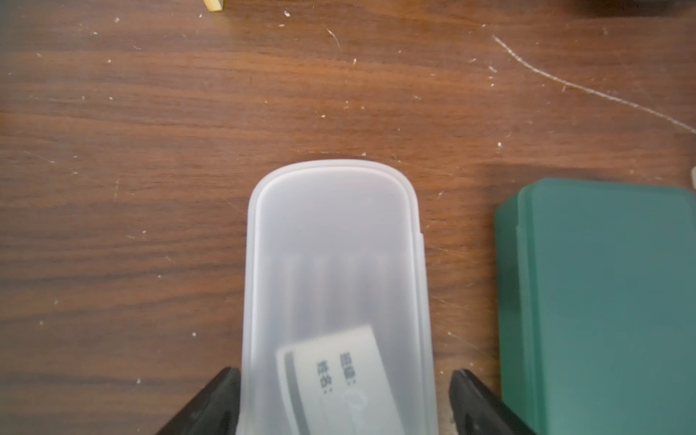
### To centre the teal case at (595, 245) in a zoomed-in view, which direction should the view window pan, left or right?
Right.

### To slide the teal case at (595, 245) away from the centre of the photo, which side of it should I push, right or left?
Left.

